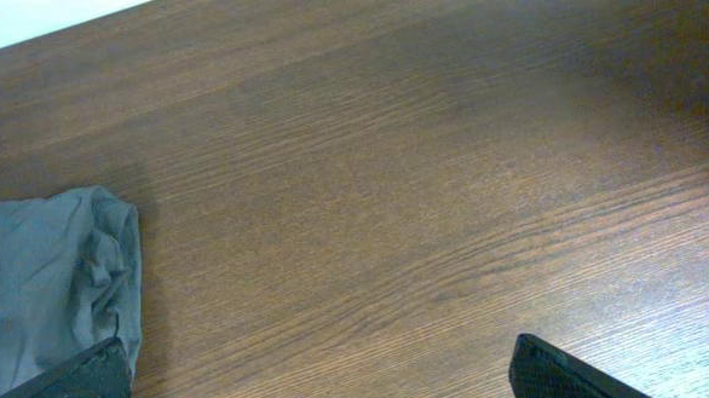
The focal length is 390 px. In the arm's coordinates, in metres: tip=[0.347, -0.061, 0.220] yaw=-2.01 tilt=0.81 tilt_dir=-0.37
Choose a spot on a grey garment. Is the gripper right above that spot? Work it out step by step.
Grey garment: pixel (38, 261)
Spot straight below the gripper: (341, 360)
Error right in the image ≈ -0.230 m
Error up in the image ≈ 0.069 m
Image right, in the arm's axes = (cos(yaw), sin(yaw)) = (cos(-2.01), sin(-2.01)) = (-0.425, -0.905)
Image up, in the arm's axes = (-sin(yaw), cos(yaw)) = (0.905, -0.425)
Move = error right × image right + error up × image up = -0.230 × (-0.425, -0.905) + 0.069 × (0.905, -0.425) = (0.160, 0.179) m
New position = tip + move = (0.347, -0.061) + (0.160, 0.179) = (0.507, 0.118) m
Length of the move = √(0.160² + 0.179²) = 0.240 m
Lined up (within 0.02 m)? 0.240 ≥ 0.02, so no
